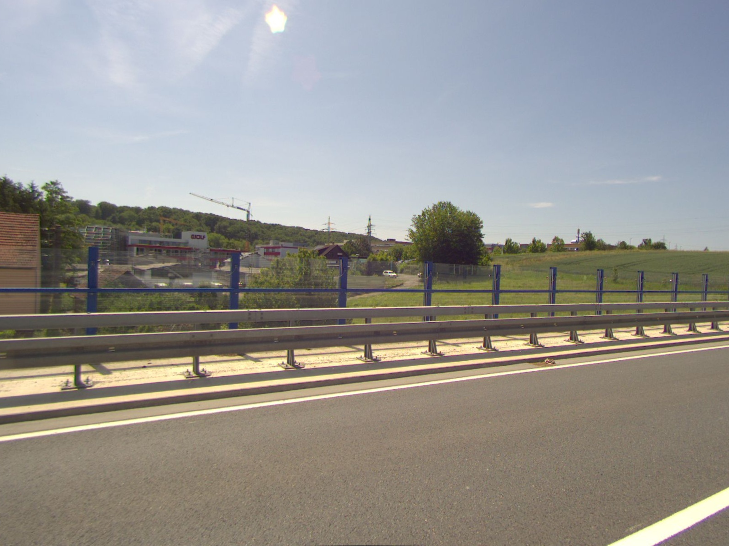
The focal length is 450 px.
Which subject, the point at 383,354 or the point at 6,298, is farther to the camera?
the point at 6,298

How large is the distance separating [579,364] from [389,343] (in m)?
3.24

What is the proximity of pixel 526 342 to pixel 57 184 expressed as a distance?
269 ft

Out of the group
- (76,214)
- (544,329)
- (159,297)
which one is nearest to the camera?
(544,329)

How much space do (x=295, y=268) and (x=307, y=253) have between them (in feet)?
7.04

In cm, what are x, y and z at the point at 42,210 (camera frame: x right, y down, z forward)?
(-4058, -754, 5706)

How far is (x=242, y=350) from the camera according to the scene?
23.2ft

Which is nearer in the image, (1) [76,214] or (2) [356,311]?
(2) [356,311]

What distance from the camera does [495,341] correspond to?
29.2 feet

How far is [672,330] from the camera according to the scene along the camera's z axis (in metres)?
11.7

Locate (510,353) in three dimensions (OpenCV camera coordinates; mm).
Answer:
(2578, 1378, 7913)

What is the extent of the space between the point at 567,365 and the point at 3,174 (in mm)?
69283

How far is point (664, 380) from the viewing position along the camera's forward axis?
21.1 ft

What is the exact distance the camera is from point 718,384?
6274 mm

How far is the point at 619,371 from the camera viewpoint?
22.8 ft

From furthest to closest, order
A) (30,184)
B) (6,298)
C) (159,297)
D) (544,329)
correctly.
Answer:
(30,184)
(6,298)
(159,297)
(544,329)

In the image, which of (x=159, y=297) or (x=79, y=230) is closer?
(x=159, y=297)

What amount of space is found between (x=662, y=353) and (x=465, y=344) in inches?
159

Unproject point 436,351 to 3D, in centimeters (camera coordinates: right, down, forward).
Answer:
(126, 130, 779)

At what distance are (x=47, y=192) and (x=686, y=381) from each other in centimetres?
8203

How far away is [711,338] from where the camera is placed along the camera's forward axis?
36.5 feet

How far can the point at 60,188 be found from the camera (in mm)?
70549

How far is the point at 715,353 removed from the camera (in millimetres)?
8780
